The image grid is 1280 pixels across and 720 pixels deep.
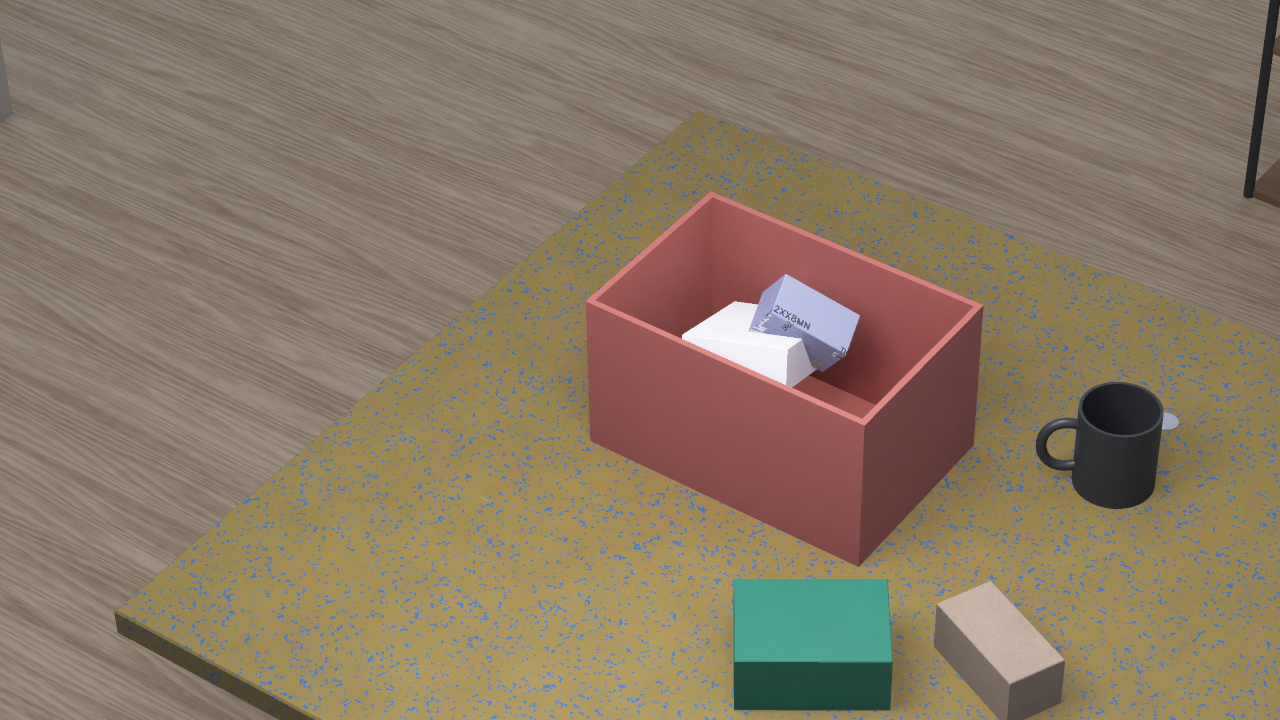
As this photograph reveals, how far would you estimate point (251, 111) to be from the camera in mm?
4524

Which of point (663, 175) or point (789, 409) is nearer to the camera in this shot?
point (789, 409)

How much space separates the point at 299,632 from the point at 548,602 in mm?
222

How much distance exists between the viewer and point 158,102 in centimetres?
454.5

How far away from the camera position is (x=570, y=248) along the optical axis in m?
3.195

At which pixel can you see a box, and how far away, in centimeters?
(806, 320), 286.0 centimeters

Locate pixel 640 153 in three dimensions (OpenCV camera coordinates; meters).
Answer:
(0.001, -0.291, 4.432)

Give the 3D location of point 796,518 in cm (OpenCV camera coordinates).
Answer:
(14.2, 14.3, 284.9)

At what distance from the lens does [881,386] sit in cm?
298.0

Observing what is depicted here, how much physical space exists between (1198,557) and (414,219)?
173.5 cm

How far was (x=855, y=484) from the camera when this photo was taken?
9.102 feet

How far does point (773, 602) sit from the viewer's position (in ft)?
8.910

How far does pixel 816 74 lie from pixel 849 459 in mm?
1882

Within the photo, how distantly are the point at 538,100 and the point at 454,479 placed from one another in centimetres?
167.4

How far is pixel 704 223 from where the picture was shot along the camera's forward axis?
298.3 cm

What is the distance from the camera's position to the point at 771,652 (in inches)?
105.11

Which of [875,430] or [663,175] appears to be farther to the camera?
[663,175]

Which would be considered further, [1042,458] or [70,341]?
[70,341]
